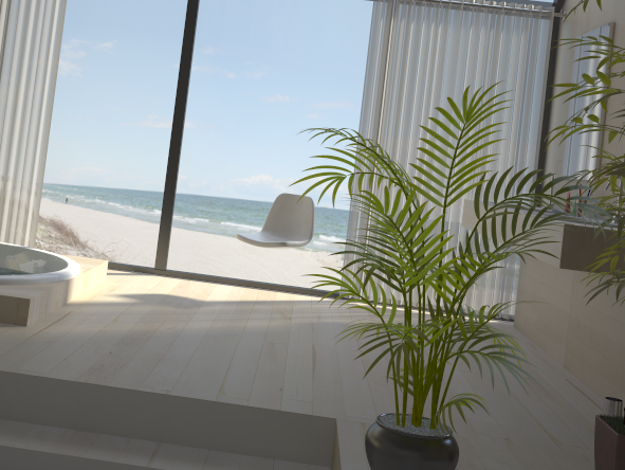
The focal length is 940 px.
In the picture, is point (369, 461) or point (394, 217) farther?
point (394, 217)

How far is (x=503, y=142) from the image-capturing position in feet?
20.6

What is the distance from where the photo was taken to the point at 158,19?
16.1 meters

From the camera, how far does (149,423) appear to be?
137 inches

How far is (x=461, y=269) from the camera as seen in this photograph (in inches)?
100

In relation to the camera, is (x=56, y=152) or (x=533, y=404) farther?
(x=56, y=152)

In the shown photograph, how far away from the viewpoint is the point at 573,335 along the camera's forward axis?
16.2ft

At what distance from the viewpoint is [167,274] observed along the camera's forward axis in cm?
643

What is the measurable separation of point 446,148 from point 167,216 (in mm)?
1937

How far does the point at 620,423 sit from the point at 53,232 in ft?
46.8

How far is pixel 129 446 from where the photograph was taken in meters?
3.38

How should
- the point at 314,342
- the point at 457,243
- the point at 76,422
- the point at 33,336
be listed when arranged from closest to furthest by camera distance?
the point at 76,422, the point at 33,336, the point at 314,342, the point at 457,243

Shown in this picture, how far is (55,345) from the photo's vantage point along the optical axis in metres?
3.97

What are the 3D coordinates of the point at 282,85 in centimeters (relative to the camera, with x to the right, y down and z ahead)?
(-52, -266, 1653)

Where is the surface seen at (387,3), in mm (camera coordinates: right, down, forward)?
(510, -1552, 6223)

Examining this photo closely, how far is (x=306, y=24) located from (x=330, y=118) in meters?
1.72

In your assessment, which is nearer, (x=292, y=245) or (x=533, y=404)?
(x=533, y=404)

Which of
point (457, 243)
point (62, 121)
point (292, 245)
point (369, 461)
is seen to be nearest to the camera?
point (369, 461)

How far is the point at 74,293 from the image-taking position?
5.10 metres

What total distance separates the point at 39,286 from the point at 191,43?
2.37 metres

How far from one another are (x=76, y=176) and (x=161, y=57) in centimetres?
256

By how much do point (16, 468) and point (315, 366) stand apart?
1479mm

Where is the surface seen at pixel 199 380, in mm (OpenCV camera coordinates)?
(-444, 562, 3735)
